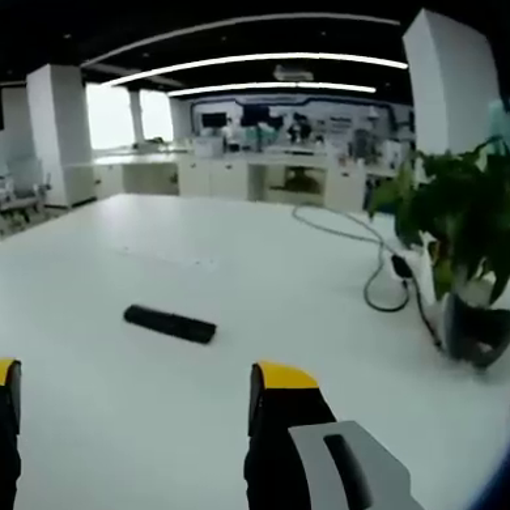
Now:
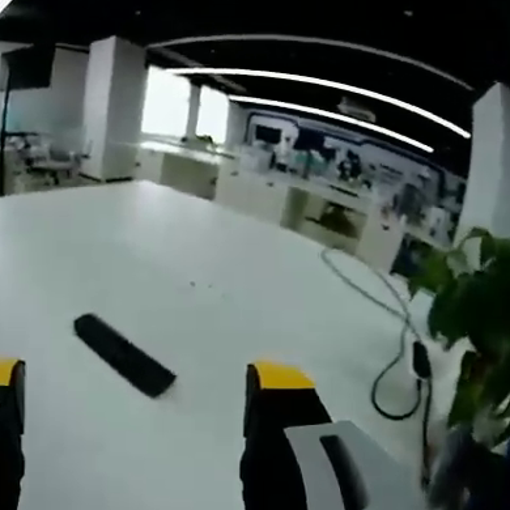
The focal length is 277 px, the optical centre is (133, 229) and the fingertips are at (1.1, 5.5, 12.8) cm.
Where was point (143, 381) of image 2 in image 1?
[191, 335]
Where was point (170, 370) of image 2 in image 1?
[209, 322]
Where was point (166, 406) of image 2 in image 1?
[215, 347]
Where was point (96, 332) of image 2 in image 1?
[142, 315]
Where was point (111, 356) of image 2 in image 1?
[161, 327]
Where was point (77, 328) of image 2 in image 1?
[128, 317]
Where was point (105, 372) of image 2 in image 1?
[157, 339]
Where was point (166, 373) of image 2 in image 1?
[207, 325]
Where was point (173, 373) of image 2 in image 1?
[212, 324]
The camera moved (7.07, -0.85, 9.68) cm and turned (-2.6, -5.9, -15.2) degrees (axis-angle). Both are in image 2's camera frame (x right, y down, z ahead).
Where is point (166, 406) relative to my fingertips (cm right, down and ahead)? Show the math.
In image 1: (215, 347)
Lens distortion: too large to triangulate
Depth ≈ 24.8 cm
Right of the camera ≈ 3.5 cm
Down from the camera ≈ 18.6 cm
From the fingertips = (right, down, depth) - fingertips = (3.5, 18.6, 24.8) - (1.1, 5.5, 12.8) = (2.4, 13.1, 12.0) cm
If I closed now, would that point be between the fingertips? no
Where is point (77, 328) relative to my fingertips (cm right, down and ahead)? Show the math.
In image 1: (128, 317)
Lens distortion: small
Without the rotation = (128, 317) rotated by (2.6, 5.9, 15.2) degrees = (135, 303)
Parallax in x = 135 - 77 = 58 px
Pixels from centre = 135 - 133 = 2 px
Depth = (focal length × move right - pixels from centre × move ahead) / parallax = (277 × 7.07 - 2 × 9.68) / 58 = (1958.39 - 19.36) / 58 = 1939.03 / 58 = 33.4 cm
Right of the camera ≈ -7.1 cm
Down from the camera ≈ 12.7 cm
From the fingertips = (right, down, depth) - fingertips = (-7.1, 12.7, 33.4) - (1.1, 5.5, 12.8) = (-8.2, 7.2, 20.6) cm
If I closed now, would that point be between the fingertips? no
